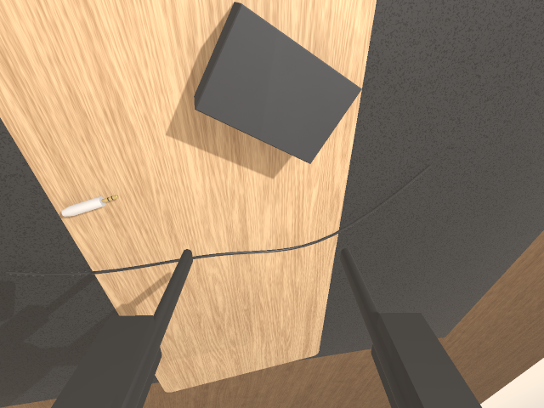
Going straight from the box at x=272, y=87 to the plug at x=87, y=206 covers 7.4 in.
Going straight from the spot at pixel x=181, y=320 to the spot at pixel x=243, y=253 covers 5.6 in.
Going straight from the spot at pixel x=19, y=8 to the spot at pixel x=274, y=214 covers 9.7 in.
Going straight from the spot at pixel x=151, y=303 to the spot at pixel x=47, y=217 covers 6.2 in.
